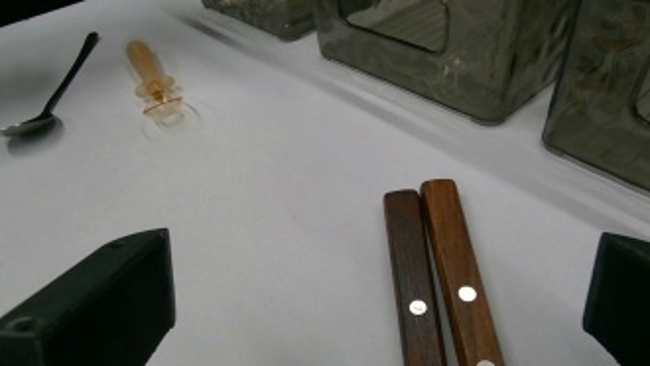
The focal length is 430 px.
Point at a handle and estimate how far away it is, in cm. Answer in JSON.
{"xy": [422, 353], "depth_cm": 13.5}
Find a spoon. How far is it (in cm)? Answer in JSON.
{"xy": [40, 124], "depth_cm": 28.3}
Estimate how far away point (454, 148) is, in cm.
21.8
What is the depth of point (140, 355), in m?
0.08
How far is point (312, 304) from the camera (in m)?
0.17
